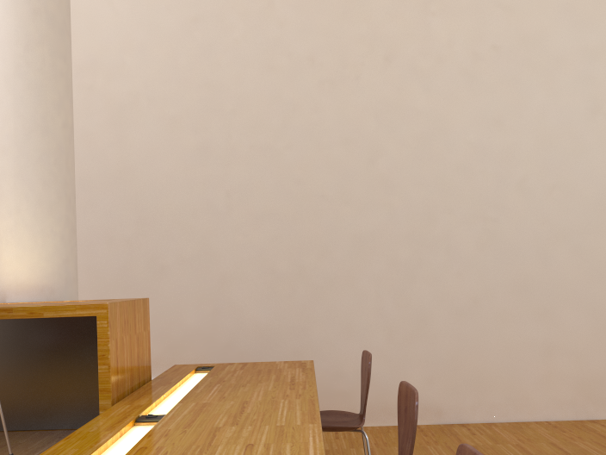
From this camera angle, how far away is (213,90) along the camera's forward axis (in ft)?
18.0

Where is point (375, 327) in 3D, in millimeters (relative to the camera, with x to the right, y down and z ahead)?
(511, 707, 5379)

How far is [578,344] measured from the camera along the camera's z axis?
5.37 metres

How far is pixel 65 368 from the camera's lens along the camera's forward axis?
3.57 m

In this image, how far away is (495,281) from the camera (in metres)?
5.40

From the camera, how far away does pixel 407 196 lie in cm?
544

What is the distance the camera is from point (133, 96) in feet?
18.0

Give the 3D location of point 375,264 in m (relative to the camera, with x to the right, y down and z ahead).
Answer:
(0.51, 0.27, 5.41)

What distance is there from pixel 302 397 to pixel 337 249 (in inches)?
104

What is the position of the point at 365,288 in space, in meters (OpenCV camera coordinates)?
(0.44, 0.43, 5.40)

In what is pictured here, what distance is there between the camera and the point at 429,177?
545 cm

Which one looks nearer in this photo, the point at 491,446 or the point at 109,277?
the point at 491,446

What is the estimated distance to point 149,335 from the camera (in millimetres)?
3593

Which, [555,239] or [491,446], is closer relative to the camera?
[491,446]

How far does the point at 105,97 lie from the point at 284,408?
11.6ft

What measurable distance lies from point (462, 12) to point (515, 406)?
110 inches

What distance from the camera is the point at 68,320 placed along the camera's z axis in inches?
141

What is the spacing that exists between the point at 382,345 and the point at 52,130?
108 inches

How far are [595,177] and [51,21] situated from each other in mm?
3751

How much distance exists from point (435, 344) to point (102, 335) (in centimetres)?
306
